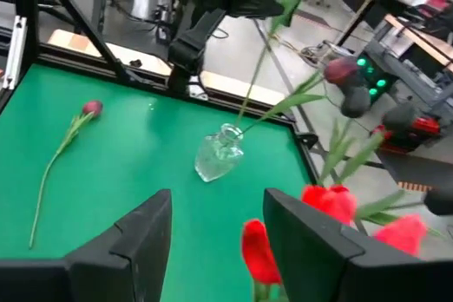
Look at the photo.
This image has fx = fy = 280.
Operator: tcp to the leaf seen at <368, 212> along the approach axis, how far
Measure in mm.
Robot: 217
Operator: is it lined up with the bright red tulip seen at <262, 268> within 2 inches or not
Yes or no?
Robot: no
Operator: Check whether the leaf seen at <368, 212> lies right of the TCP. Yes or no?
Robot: yes
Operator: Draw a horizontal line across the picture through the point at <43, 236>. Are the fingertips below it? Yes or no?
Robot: no
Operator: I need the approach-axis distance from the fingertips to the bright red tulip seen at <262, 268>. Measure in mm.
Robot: 54
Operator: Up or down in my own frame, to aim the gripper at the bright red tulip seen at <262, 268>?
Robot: down
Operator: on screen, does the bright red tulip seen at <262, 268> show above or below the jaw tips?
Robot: below
